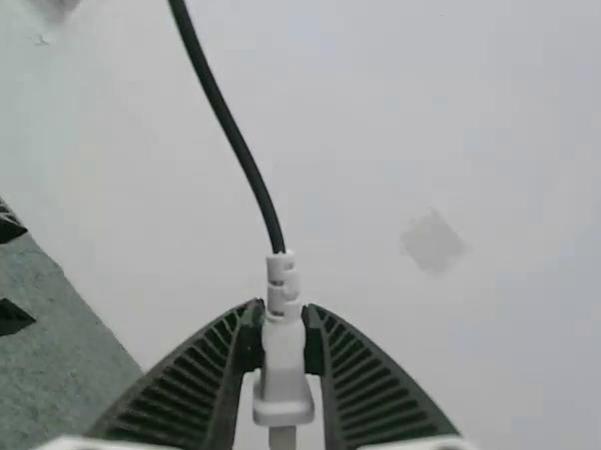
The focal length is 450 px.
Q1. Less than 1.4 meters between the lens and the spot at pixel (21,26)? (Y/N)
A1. Y

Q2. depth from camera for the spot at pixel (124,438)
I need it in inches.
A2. about 3.0 inches

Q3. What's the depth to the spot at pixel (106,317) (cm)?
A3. about 56.0 centimeters

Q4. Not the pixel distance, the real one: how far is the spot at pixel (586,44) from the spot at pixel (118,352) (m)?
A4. about 0.663 meters

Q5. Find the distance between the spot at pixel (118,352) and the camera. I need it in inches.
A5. about 21.5 inches

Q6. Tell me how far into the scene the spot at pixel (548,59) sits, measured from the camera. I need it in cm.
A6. about 52.4 centimeters

